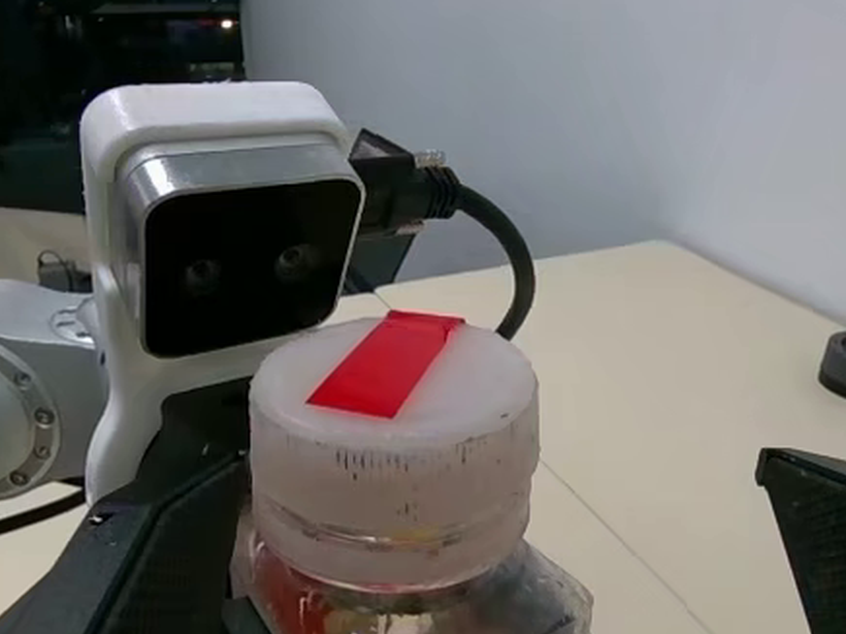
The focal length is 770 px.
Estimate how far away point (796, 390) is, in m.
0.59
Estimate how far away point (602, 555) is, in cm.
43.8
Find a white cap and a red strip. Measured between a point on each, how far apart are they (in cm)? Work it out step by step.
White cap: at (435, 477), depth ~ 9.0 cm
Red strip: at (385, 367), depth ~ 10.6 cm
Difference in the image plane ~ 1.5 cm
Depth difference = 10.6 - 9.0 = 1.6 cm
Total distance = sqrt(difference in the image plane**2 + depth difference**2) = sqrt(1.5**2 + 1.6**2) = 2.2 cm
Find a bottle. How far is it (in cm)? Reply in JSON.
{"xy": [431, 633], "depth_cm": 9.8}
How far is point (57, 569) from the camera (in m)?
0.07
